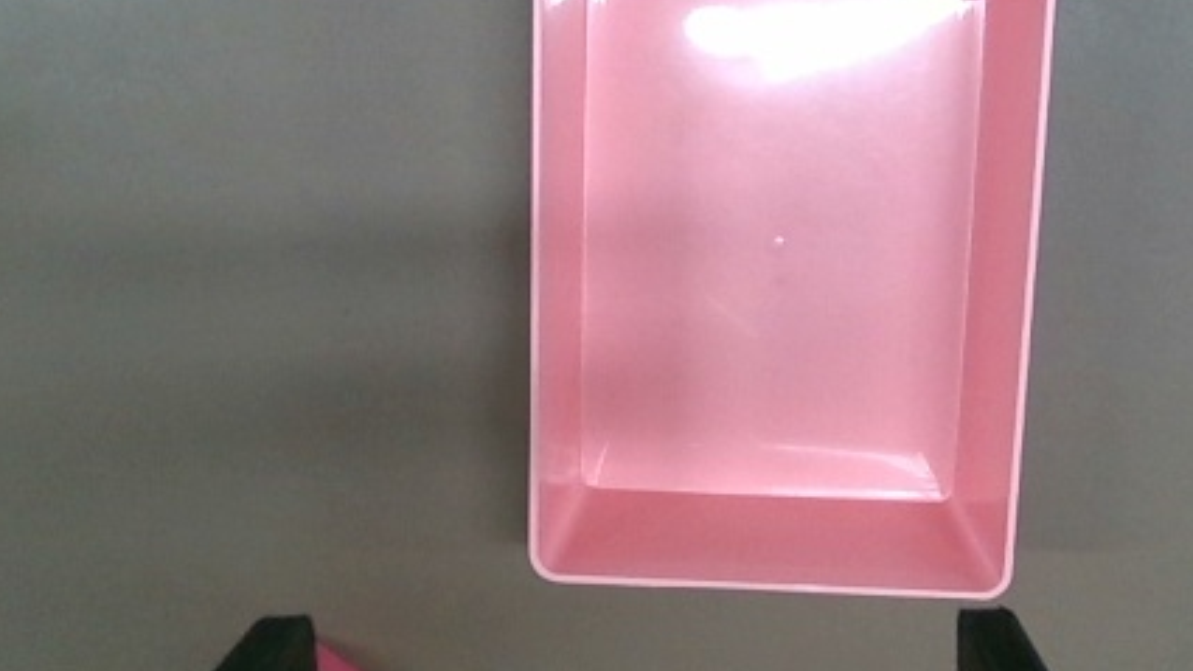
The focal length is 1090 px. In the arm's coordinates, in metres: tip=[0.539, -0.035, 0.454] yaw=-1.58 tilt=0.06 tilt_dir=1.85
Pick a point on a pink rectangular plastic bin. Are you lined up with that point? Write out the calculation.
Pink rectangular plastic bin: pixel (554, 256)
Where the gripper would land: (731, 229)
Error right in the image ≈ -0.090 m
Error up in the image ≈ -0.006 m
Image right, in the arm's axes = (cos(yaw), sin(yaw)) = (cos(-1.58), sin(-1.58)) = (-0.009, -1.000)
Image up, in the arm's axes = (-sin(yaw), cos(yaw)) = (1.000, -0.009)
Move = error right × image right + error up × image up = -0.090 × (-0.009, -1.000) + (-0.006) × (1.000, -0.009) = (-0.005, 0.090) m
New position = tip + move = (0.539, -0.035) + (-0.005, 0.090) = (0.534, 0.055) m
Length of the move = √((-0.005)² + 0.090²) = 0.090 m
Lined up (within 0.02 m)? 0.090 ≥ 0.02, so no
